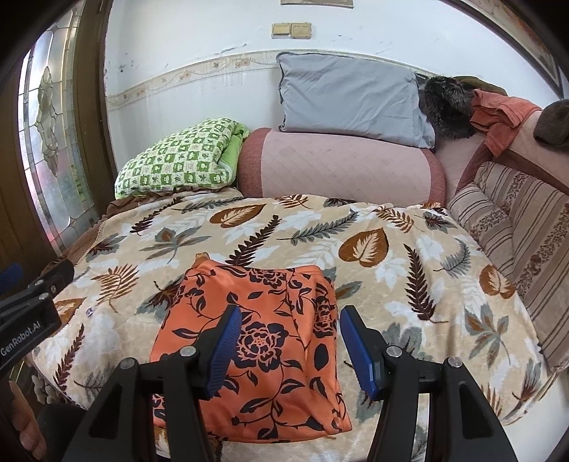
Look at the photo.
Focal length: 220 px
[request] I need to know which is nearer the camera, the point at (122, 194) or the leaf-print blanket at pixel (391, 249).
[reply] The leaf-print blanket at pixel (391, 249)
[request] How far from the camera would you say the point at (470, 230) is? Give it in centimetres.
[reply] 54.0 cm
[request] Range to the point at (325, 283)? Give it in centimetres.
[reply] 33.4 cm
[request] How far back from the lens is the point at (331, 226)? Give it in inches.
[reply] 22.2 in
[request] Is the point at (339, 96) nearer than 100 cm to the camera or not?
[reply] Yep
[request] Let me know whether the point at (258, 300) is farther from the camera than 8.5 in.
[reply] Yep
